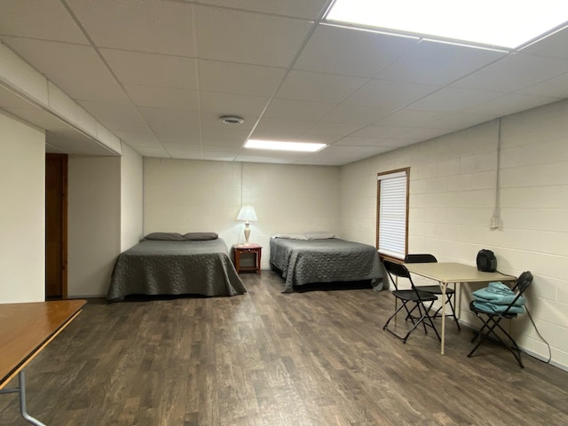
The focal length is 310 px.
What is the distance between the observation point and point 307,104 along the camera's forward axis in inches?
112

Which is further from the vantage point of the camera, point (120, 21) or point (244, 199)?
point (244, 199)

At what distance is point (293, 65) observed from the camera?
2.07m

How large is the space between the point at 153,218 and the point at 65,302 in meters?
4.54

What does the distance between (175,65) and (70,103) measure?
1.36 metres

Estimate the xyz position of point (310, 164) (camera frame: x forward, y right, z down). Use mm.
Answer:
(6805, 574, -1060)

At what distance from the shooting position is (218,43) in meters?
1.79

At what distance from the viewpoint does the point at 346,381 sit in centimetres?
239

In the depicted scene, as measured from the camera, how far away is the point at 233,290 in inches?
185

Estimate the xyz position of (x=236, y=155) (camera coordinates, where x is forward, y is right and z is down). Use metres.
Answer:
(5.71, -0.87, -1.05)

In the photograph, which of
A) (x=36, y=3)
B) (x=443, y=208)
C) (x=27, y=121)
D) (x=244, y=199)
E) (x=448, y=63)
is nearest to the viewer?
(x=36, y=3)

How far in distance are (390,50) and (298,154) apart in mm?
3689

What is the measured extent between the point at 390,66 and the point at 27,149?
120 inches

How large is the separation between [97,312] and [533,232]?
4815 mm

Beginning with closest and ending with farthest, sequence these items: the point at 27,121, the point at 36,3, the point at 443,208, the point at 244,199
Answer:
1. the point at 36,3
2. the point at 27,121
3. the point at 443,208
4. the point at 244,199

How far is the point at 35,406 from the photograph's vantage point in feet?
6.62

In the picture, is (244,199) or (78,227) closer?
(78,227)

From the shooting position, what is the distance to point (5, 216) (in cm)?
245

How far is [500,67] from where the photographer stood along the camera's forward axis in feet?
6.80

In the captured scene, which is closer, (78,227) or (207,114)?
(207,114)

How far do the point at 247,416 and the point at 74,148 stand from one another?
3.77 m

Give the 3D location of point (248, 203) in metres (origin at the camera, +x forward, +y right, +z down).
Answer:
(6.65, -0.77, -0.20)

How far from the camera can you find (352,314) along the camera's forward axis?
3.93 meters
